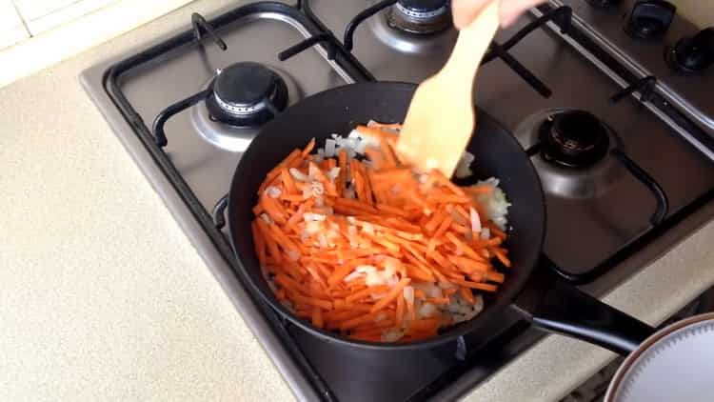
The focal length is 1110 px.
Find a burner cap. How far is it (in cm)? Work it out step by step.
Pixel: (247, 94)
Opposite edges: (207, 102), (287, 88)
Apparent size = sqrt((287 - 207)**2 + (102 - 88)**2) = 81 px
Actual size ~ 8.2 cm
Depth = focal length * actual size / apparent size = 1110 * 8.2 / 81 = 112.4 cm
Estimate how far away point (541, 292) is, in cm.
91.8
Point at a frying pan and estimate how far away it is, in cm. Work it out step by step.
Pixel: (490, 162)
Opposite edges: (259, 133), (653, 331)
Apparent size = sqrt((653 - 259)**2 + (331 - 133)**2) = 441 px
Actual size ~ 40.3 cm
Depth = focal length * actual size / apparent size = 1110 * 40.3 / 441 = 101.4 cm
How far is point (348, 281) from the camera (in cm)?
99.4
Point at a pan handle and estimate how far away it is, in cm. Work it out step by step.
Pixel: (588, 319)
Opposite edges: (538, 303), (645, 338)
Apparent size = sqrt((645 - 538)**2 + (338 - 303)**2) = 113 px
Actual size ~ 9.0 cm
Depth = focal length * actual size / apparent size = 1110 * 9.0 / 113 = 88.4 cm
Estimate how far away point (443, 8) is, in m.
1.210
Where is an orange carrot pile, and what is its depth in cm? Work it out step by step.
Pixel: (374, 242)
Opposite edges: (254, 208), (504, 278)
Apparent size = sqrt((504 - 254)**2 + (278 - 208)**2) = 260 px
Actual size ~ 23.5 cm
Depth = focal length * actual size / apparent size = 1110 * 23.5 / 260 = 100.3 cm
